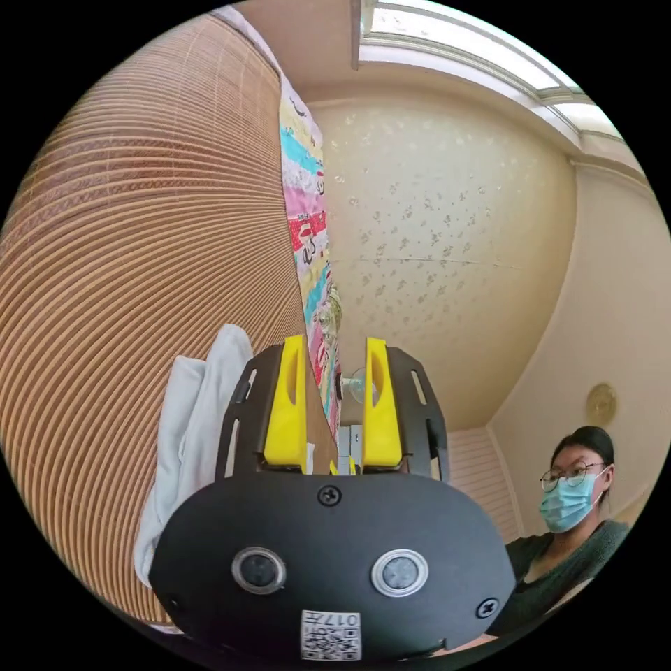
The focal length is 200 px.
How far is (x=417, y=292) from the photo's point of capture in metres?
1.45

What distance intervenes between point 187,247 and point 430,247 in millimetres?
1450

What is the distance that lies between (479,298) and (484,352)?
72.1cm

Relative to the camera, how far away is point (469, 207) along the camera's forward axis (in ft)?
3.30

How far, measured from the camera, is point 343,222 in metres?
1.18

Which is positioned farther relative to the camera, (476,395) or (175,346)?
(476,395)

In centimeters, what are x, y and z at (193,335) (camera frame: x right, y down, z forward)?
(-18.6, -0.9, 21.1)

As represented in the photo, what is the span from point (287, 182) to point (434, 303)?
1.40m

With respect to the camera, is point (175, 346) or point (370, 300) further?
point (370, 300)

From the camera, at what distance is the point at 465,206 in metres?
1.01

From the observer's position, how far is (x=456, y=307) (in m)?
1.50

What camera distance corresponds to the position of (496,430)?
8.462ft

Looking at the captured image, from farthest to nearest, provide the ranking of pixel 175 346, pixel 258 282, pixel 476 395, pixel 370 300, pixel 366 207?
pixel 476 395
pixel 370 300
pixel 366 207
pixel 258 282
pixel 175 346

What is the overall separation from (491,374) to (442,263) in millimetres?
1667

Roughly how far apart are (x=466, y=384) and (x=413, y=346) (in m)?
1.05

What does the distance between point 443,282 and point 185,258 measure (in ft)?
5.27

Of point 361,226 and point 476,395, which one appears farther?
point 476,395

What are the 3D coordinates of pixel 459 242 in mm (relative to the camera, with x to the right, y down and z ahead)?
(881, -735, 1172)

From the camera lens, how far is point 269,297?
445 millimetres

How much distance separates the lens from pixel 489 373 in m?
2.00

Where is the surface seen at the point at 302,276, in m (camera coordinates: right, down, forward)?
(-0.140, -0.250, 0.713)

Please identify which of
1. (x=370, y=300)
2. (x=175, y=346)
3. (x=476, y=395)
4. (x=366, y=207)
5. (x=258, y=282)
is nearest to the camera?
(x=175, y=346)

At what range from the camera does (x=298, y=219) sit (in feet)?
2.06
